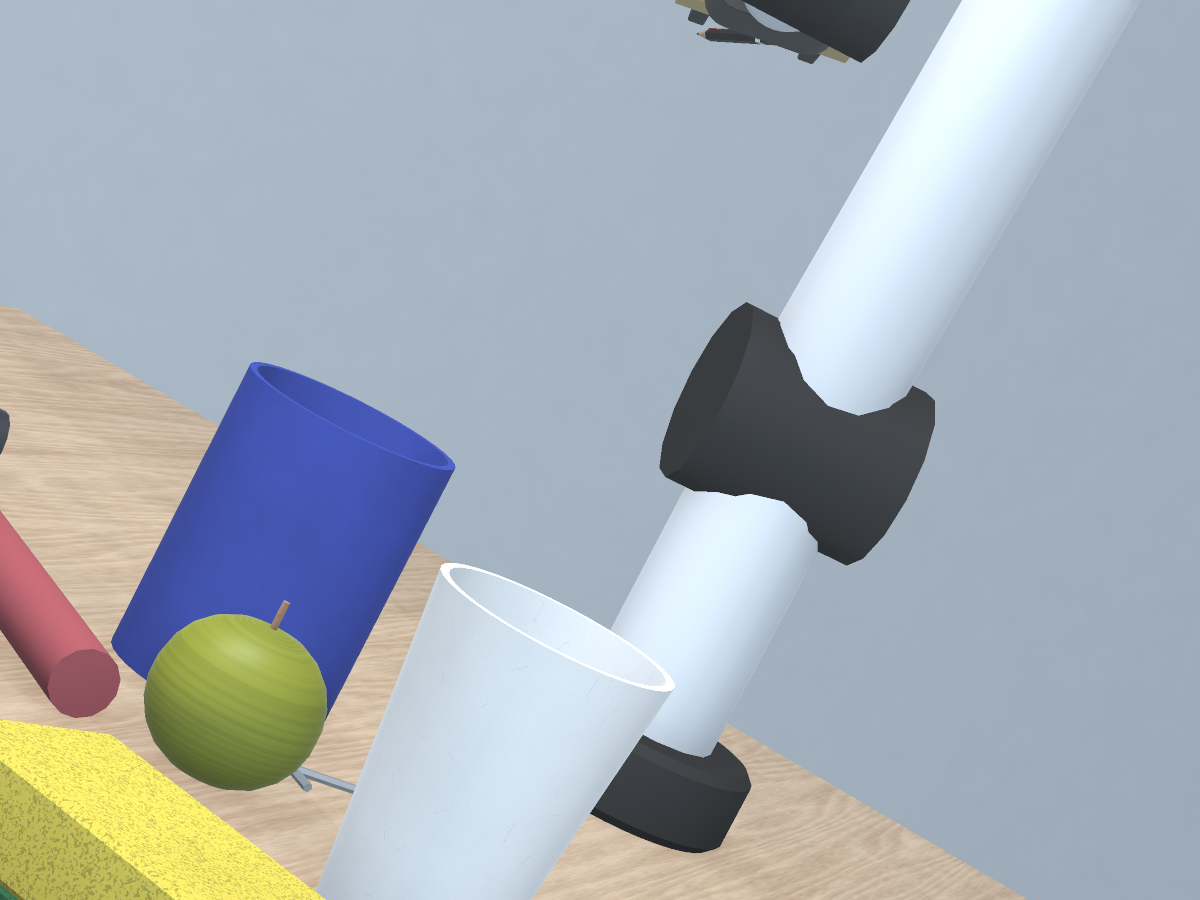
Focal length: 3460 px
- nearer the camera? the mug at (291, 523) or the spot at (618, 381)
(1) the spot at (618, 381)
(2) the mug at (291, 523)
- 2
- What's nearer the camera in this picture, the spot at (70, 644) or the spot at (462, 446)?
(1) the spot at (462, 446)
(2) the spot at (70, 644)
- 2
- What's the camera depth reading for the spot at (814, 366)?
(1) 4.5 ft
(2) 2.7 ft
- 1
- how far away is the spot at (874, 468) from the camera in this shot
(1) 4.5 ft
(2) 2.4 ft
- 1
